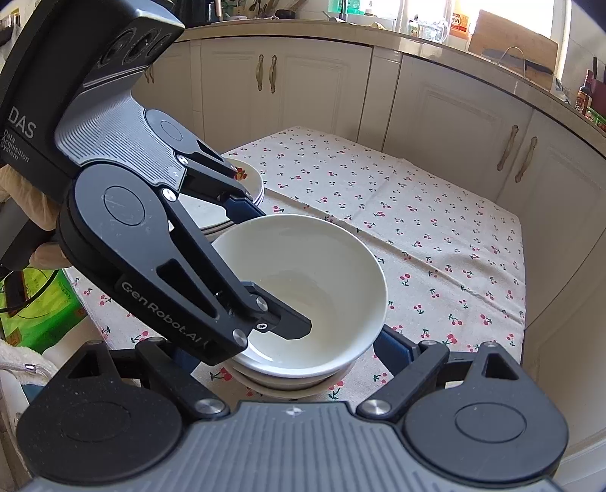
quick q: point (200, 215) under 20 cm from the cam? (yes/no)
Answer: No.
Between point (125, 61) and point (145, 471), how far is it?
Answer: 12.8 cm.
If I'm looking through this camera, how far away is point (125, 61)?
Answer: 7.4 cm.
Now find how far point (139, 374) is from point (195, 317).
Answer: 3.1 cm.
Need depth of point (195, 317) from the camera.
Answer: 8.3 cm.
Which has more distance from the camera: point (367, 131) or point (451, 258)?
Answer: Point (367, 131).
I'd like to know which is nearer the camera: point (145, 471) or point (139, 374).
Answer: Point (145, 471).
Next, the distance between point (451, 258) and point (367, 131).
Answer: 60.0 cm.
